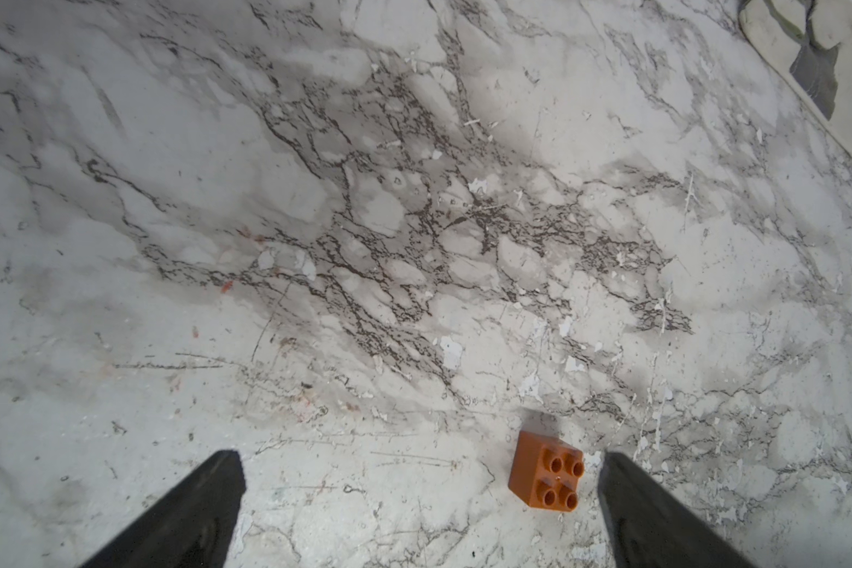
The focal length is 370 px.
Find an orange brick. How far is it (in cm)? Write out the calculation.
Location: (547, 462)
Endpoints: (512, 465), (578, 479)
Size in the image = sqrt((578 - 512)**2 + (479 - 465)**2) = 67 px
Real size ~ 3.6 cm
Depth = focal length * real size / size in the image = 370 * 3.6 / 67 = 19.9 cm
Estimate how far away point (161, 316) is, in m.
0.152
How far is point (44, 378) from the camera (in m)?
0.137
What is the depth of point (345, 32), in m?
0.185
